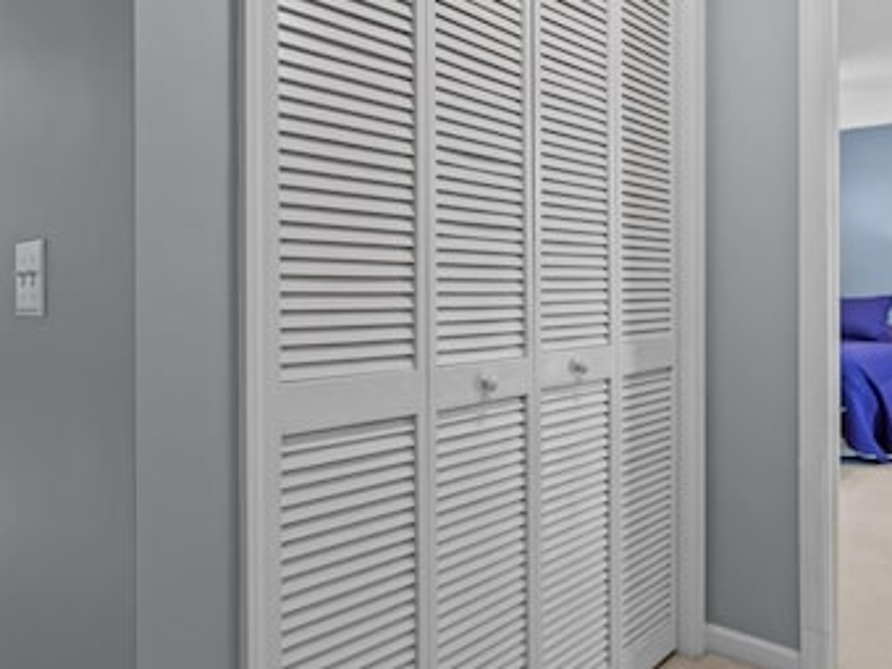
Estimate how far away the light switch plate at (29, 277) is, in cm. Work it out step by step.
Edge pixels: (29, 240), (30, 316)
Actual size ≈ 12.5 cm
Size in pixels = √((30 − 29)² + (316 − 240)²) = 76 px
Focal length ≈ 830 px
Depth = focal length × actual size ÷ size in pixels = 830 × 12.5 ÷ 76 = 136.5 cm
